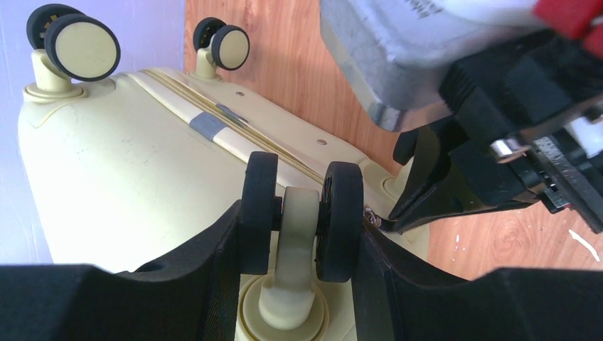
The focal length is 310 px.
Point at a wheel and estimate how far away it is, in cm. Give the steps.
Position in the image: (80, 42)
Opposite edges: (68, 75), (96, 20)
Span in the image = sqrt((96 - 68)^2 + (75 - 20)^2) = 62 px
True span: about 5.3 cm
Distance from the camera = focal length * true span / span in the image = 310 * 5.3 / 62 = 26.5 cm
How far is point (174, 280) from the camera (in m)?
0.054
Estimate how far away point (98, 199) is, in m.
0.215
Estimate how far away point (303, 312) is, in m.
0.124
